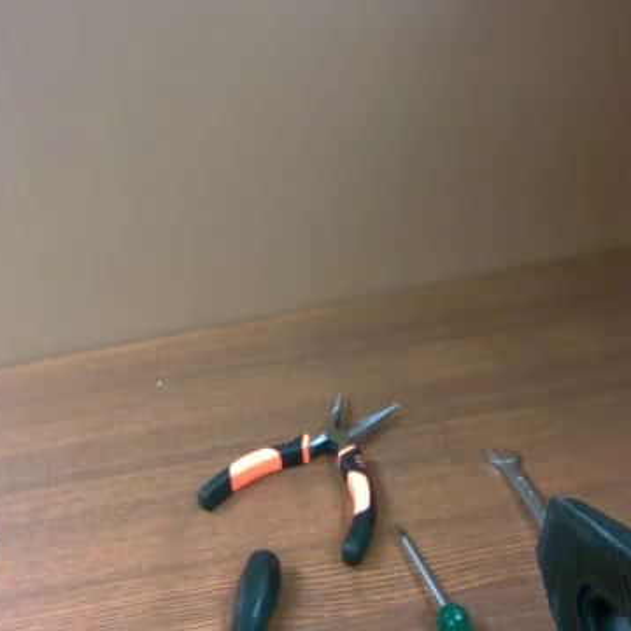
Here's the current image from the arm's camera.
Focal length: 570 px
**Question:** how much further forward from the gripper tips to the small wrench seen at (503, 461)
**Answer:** Looking down the gripper's axis, the fingertips are behind the small wrench seen at (503, 461) by 0.228 meters.

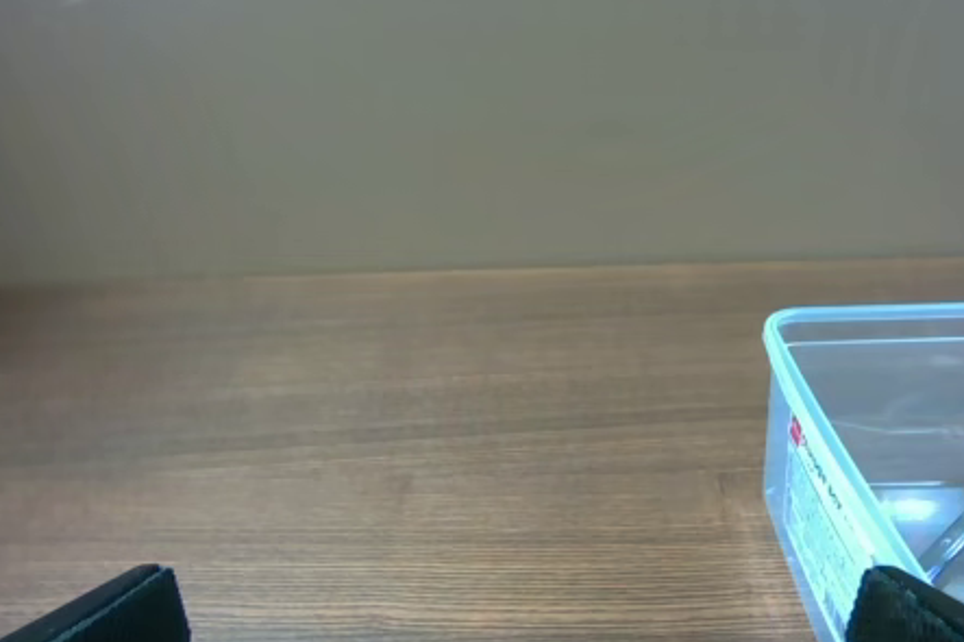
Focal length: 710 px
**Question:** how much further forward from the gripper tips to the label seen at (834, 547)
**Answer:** Looking down the gripper's axis, the fingertips are behind the label seen at (834, 547) by 0.122 meters.

